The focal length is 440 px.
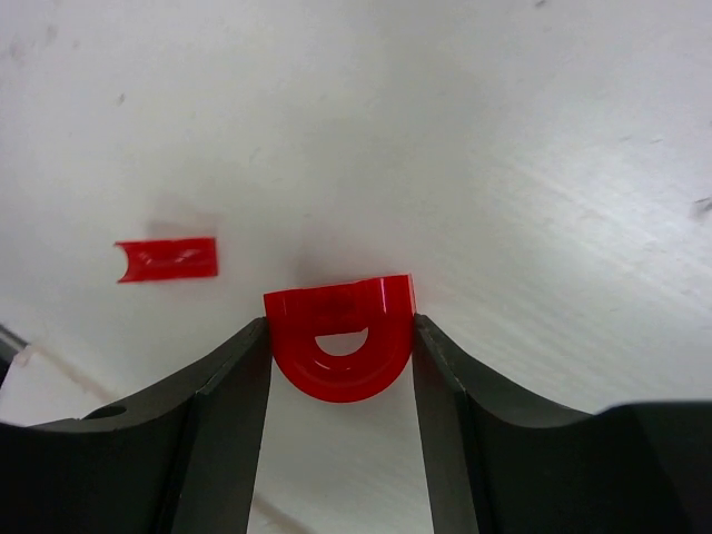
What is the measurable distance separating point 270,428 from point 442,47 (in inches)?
6.17

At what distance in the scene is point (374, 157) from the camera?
160 millimetres

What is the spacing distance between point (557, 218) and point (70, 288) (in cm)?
19.7

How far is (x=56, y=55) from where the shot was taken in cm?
18.1

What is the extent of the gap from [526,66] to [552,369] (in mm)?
105

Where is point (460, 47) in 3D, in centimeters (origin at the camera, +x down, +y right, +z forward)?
(-7.8, 3.6, 15.2)

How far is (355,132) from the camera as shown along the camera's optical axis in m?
0.161

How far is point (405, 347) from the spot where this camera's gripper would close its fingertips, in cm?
2.2

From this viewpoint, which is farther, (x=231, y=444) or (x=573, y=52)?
(x=573, y=52)

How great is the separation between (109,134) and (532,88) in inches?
6.48

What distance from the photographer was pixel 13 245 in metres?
0.191

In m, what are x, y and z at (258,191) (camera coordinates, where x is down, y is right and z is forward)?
(-0.030, -0.038, 0.169)

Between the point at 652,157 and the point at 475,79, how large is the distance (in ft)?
0.210

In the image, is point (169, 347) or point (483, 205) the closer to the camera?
point (483, 205)

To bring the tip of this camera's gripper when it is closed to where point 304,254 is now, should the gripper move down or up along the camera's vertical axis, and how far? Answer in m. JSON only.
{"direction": "up", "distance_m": 0.025}

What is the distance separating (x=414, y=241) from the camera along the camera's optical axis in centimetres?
15.9

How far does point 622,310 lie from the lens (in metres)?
0.148

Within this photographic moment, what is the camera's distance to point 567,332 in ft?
0.498

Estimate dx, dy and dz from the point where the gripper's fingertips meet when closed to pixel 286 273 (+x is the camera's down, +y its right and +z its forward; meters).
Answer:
(-0.018, -0.022, 0.020)

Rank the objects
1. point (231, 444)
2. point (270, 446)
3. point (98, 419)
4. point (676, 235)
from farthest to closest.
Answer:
1. point (270, 446)
2. point (676, 235)
3. point (231, 444)
4. point (98, 419)

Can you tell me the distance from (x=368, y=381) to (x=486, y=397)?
69 mm

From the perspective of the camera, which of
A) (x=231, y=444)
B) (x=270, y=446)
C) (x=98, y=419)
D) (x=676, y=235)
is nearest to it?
(x=98, y=419)

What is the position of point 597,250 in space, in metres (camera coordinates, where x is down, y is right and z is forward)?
(-0.007, 0.081, 0.148)

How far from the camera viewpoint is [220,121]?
170 millimetres

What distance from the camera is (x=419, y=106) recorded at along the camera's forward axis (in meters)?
0.156

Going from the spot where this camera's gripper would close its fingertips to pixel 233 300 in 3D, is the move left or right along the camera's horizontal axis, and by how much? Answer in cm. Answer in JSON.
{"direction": "left", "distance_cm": 4.4}

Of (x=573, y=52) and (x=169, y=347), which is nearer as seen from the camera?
(x=573, y=52)
